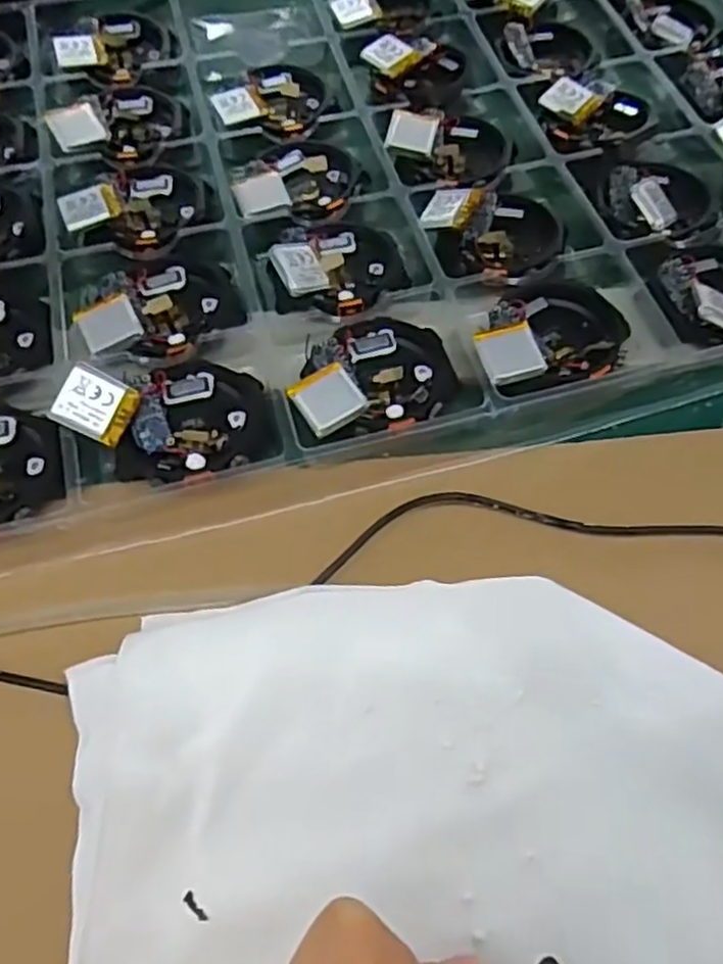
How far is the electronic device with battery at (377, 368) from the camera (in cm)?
26.7
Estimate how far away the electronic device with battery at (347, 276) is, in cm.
29.0
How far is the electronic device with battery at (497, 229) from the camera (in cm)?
30.0
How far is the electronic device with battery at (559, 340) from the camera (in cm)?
27.6
